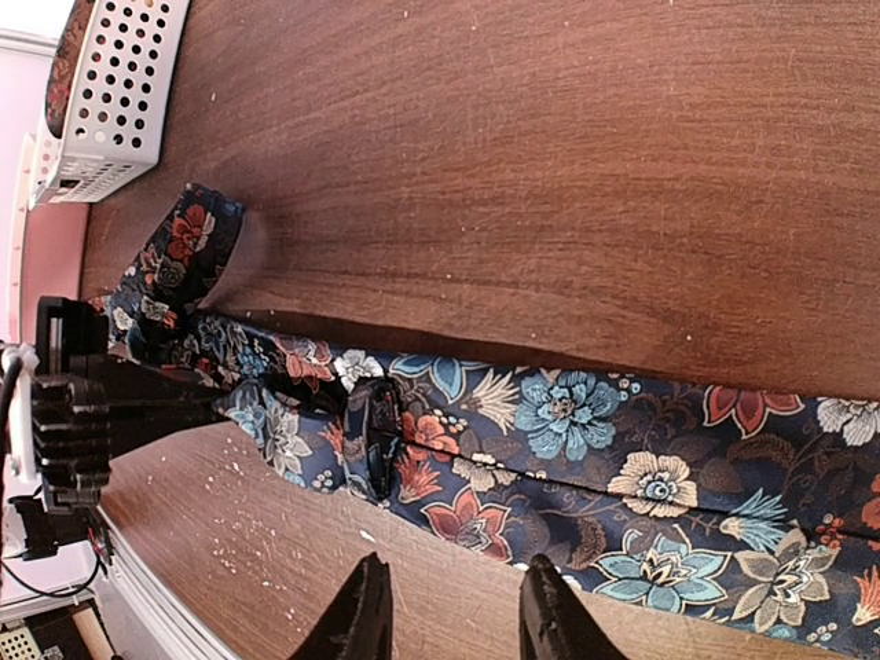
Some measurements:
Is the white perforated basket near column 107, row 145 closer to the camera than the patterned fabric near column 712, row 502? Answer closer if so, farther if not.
farther
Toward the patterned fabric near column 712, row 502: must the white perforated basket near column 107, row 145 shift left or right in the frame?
right
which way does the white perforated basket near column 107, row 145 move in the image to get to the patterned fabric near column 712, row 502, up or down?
down
